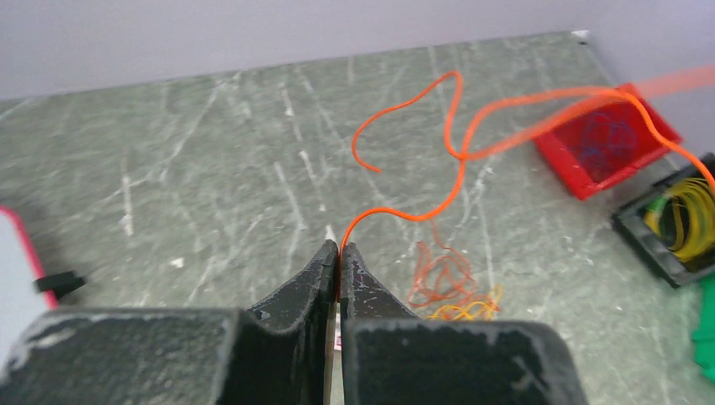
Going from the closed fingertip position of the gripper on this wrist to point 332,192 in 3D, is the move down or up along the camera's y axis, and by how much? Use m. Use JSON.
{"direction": "up", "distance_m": 0.033}

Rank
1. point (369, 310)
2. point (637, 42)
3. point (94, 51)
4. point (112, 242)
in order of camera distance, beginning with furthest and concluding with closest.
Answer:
point (637, 42)
point (94, 51)
point (112, 242)
point (369, 310)

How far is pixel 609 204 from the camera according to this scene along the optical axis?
558 mm

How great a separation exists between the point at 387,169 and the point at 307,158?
11.3cm

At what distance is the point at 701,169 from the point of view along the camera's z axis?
0.520 metres

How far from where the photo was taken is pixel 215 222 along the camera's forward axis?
441mm

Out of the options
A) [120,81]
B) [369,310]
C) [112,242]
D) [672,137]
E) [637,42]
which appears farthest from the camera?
[637,42]

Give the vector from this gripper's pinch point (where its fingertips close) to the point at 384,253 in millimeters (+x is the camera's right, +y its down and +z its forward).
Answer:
(41, 44, 312)

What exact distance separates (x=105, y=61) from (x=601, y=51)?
34.74 inches

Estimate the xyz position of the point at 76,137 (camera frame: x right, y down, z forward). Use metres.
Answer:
(-0.355, -0.085, 0.455)

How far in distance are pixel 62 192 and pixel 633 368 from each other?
0.731 m

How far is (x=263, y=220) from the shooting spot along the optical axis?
452 millimetres

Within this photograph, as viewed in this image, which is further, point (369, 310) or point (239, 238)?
point (239, 238)

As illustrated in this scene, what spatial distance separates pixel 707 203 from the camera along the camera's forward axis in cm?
54.6

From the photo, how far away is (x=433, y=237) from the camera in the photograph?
0.482 metres

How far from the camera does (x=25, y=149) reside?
43.8cm

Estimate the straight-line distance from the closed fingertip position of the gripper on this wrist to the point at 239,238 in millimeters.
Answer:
320

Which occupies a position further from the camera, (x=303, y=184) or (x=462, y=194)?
(x=462, y=194)

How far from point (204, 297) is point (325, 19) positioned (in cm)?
40.7

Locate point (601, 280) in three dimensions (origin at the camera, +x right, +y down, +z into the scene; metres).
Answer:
(0.339, 0.105, 0.498)

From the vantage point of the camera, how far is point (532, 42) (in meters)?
0.692

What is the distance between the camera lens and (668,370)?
460mm

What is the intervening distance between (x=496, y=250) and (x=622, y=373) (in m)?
0.211

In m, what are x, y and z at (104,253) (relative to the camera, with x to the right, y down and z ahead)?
(-0.283, 0.055, 0.404)

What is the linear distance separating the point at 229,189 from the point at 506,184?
1.284 feet

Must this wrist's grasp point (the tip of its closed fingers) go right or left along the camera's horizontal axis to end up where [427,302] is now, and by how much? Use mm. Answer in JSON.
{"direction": "right", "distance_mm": 92}

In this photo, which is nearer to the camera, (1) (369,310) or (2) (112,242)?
(1) (369,310)
